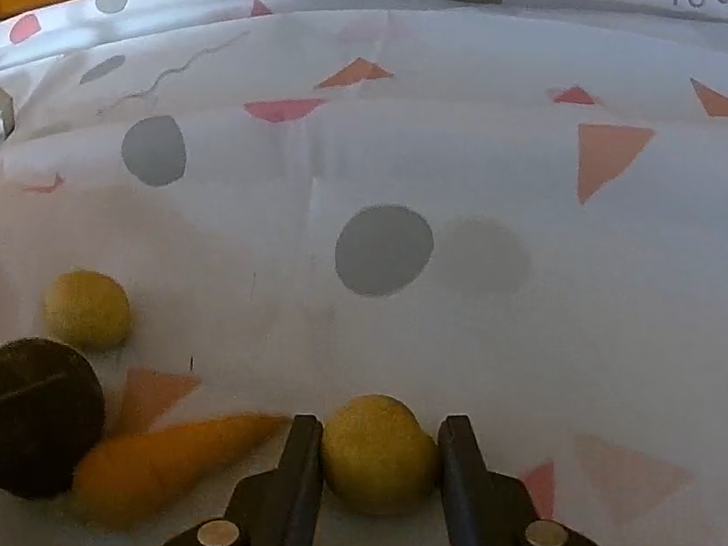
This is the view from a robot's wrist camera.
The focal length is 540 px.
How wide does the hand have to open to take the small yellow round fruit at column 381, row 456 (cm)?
2.5
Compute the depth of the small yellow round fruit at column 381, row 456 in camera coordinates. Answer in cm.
10.7
